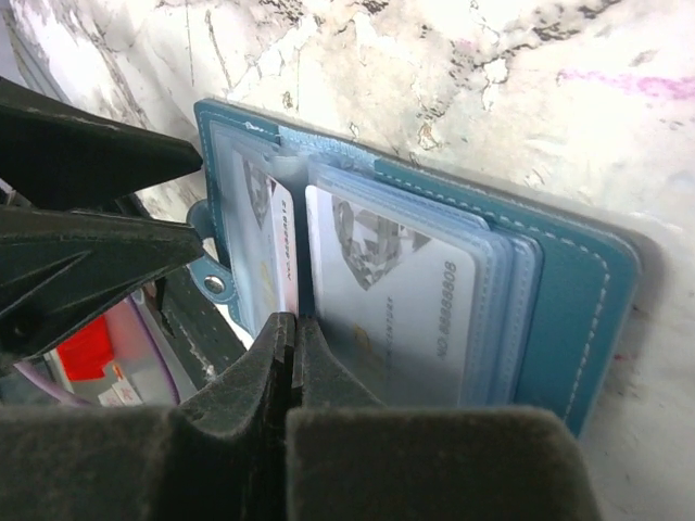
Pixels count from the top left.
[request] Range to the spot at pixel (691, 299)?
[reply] 0.075 m.
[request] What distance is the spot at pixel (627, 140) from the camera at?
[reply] 0.074 m.
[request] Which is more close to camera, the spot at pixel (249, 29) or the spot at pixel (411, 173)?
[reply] The spot at pixel (411, 173).
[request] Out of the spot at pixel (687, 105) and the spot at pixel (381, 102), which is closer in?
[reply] The spot at pixel (687, 105).
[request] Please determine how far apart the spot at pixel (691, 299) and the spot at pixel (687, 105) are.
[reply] 0.029 m.
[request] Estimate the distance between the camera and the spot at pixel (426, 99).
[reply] 0.100 m.
